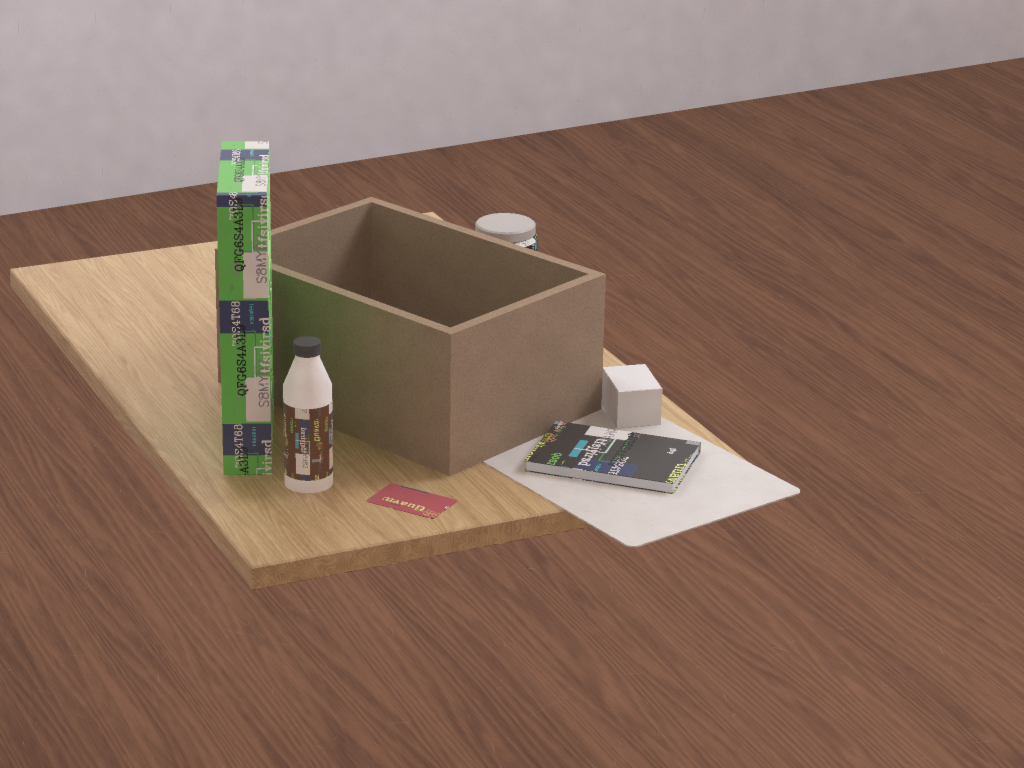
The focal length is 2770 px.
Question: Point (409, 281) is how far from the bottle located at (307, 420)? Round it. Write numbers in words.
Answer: Forty-four centimetres.

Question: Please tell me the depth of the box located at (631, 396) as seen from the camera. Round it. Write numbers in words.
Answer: Three hundred twenty centimetres.

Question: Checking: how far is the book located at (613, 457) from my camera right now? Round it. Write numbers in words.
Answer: Three hundred ten centimetres.

